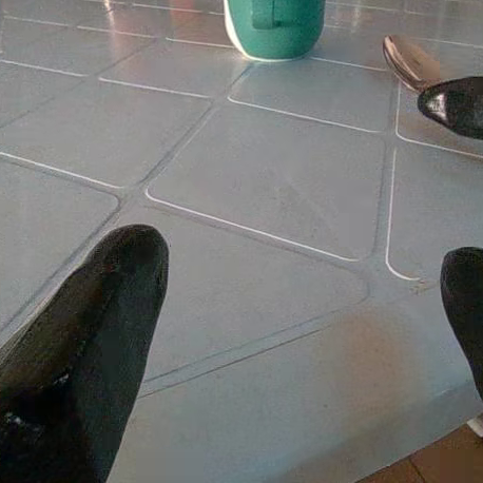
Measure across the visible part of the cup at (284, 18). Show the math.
Actual span ≈ 7.3 cm
Edge pixels: (226, 18), (323, 18)
Span in the image = 323 - 226 = 97 px
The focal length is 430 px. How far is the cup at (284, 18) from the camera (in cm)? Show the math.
Distance from the camera = focal length × actual span / span in the image = 430 × 7.3 / 97 = 32.4 cm
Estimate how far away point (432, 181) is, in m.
0.20
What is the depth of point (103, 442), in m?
0.07
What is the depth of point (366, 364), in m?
0.13
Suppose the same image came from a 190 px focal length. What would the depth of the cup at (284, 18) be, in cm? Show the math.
Distance from the camera = focal length × actual span / span in the image = 190 × 7.3 / 97 = 14.3 cm
